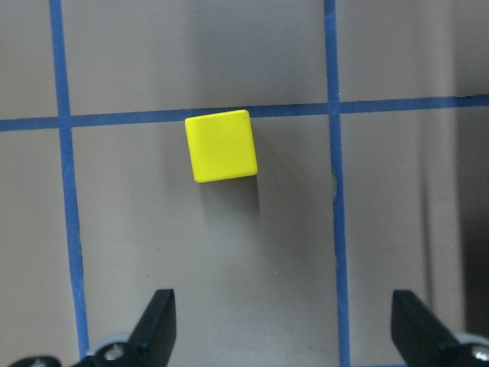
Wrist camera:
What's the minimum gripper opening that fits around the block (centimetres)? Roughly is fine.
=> 5 centimeters
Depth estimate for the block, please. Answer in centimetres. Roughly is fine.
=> 27 centimeters
